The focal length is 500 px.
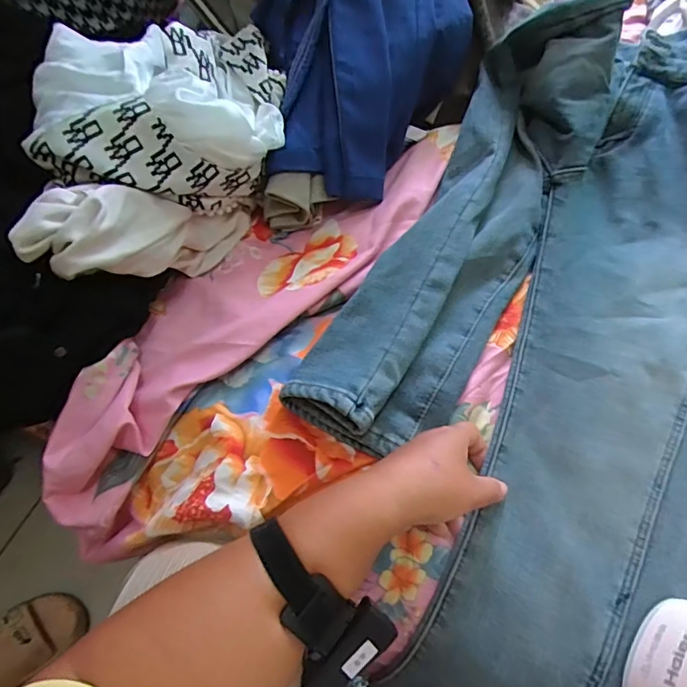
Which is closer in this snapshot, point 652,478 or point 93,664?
point 93,664

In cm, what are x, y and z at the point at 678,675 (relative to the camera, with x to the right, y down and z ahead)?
(21.4, 21.2, 31.9)

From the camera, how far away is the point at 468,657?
0.390 m

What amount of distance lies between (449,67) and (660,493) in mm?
517

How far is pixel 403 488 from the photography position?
13.46 inches

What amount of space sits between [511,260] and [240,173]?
0.945 ft

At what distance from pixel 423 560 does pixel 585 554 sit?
0.129 metres

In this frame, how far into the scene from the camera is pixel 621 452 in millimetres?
430

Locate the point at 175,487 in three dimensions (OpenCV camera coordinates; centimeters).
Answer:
(-14.8, 12.8, 44.7)

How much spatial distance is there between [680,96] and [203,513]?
0.696 meters

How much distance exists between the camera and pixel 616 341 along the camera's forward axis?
0.474 m

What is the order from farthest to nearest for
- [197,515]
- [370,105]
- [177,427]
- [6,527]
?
[6,527], [370,105], [177,427], [197,515]

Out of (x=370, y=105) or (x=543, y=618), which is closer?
(x=543, y=618)

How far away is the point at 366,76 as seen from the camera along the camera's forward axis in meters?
0.542

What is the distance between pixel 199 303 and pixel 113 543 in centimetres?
23.8

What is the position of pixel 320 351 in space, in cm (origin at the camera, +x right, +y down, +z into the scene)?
(-2.2, 0.8, 46.8)

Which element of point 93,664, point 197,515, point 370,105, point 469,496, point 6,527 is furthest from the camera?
point 6,527

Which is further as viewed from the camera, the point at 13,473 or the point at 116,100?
the point at 13,473

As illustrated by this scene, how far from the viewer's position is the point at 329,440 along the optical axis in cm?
45.3

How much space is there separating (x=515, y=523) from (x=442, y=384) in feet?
0.427

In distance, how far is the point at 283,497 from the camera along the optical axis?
1.379 feet

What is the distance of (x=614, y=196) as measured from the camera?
56.6cm

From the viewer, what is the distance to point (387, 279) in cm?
49.4
